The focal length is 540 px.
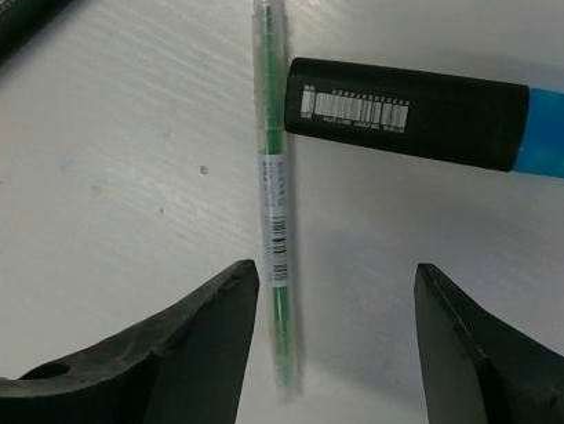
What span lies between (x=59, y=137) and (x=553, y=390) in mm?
179

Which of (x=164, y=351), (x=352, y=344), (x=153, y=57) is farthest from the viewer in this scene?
(x=352, y=344)

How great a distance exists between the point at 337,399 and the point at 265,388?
2.9 cm

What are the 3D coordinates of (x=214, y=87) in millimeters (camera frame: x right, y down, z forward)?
(-22, -41, 181)

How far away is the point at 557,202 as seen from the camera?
175 millimetres

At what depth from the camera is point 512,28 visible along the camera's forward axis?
0.521 feet

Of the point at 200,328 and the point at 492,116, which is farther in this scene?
the point at 492,116

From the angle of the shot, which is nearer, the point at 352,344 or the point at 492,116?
the point at 492,116

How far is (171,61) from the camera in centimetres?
18.1

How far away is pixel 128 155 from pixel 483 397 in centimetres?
15.6

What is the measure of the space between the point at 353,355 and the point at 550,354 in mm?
132

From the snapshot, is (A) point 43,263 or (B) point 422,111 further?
(A) point 43,263

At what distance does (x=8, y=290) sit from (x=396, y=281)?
0.148 meters

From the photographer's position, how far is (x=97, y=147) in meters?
0.195

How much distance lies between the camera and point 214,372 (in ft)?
0.368

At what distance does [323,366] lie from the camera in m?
0.212

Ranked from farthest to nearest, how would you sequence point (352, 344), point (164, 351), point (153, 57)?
1. point (352, 344)
2. point (153, 57)
3. point (164, 351)

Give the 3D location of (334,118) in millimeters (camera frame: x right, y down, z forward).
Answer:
(16, -29, 166)

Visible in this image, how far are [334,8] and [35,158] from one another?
116 millimetres

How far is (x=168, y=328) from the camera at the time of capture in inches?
3.95

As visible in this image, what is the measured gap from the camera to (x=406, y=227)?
18.7 cm

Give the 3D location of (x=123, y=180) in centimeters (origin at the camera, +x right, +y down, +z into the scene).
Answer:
(-5.5, -1.1, 19.8)

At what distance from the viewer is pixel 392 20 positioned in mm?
164
